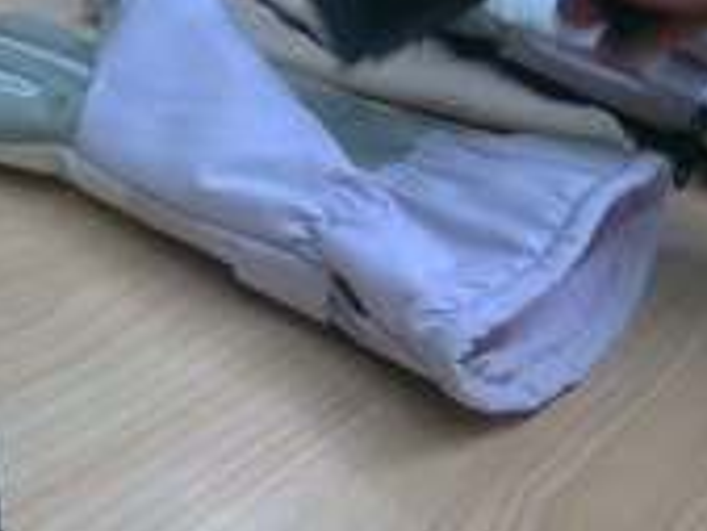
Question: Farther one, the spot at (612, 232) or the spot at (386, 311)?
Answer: spot at (612, 232)

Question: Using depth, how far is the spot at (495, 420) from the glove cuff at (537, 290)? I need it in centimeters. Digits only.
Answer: 3.2

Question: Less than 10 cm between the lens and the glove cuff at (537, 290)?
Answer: no

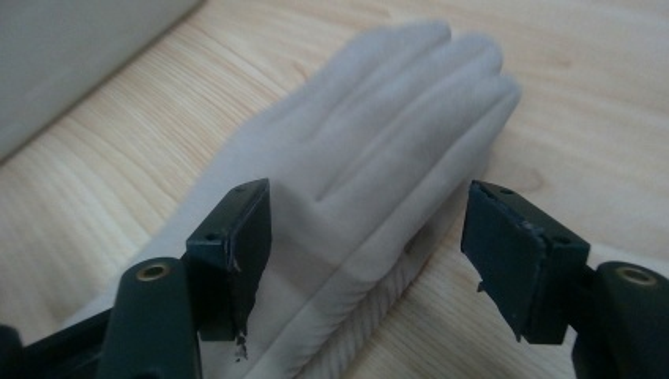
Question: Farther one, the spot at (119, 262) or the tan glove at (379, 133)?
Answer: spot at (119, 262)

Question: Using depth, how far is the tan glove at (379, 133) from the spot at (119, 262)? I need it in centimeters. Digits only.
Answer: 13.4

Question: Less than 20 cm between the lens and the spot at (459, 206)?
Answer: yes

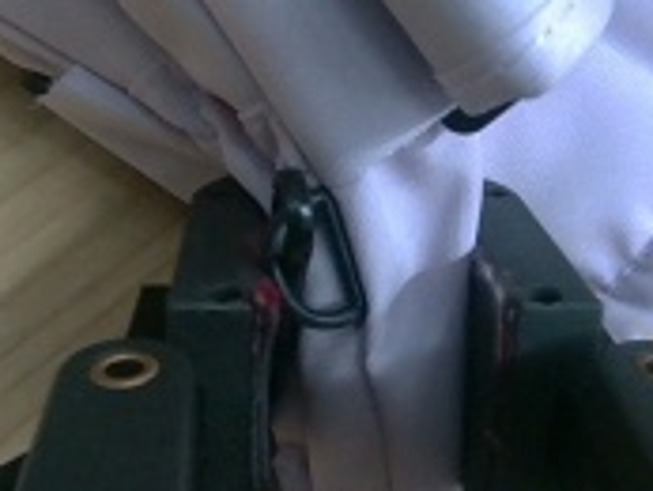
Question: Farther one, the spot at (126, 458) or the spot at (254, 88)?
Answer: spot at (254, 88)

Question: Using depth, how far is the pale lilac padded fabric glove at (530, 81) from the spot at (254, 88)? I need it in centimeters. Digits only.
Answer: 2.8

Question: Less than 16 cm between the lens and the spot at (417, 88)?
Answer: yes

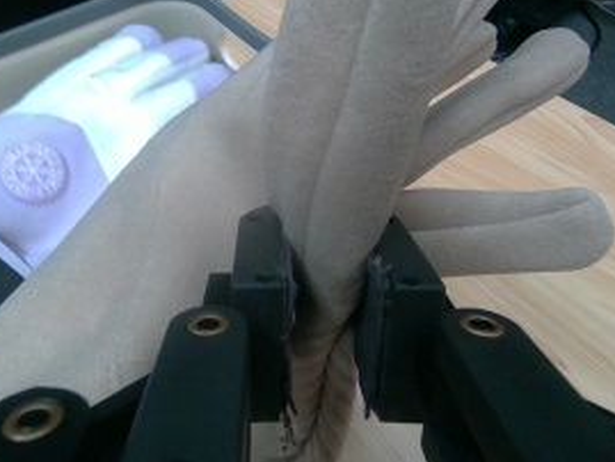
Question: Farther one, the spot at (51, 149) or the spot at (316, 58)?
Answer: spot at (51, 149)

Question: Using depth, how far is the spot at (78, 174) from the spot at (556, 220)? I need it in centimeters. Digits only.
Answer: 21.2

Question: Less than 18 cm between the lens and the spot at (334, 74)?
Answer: yes

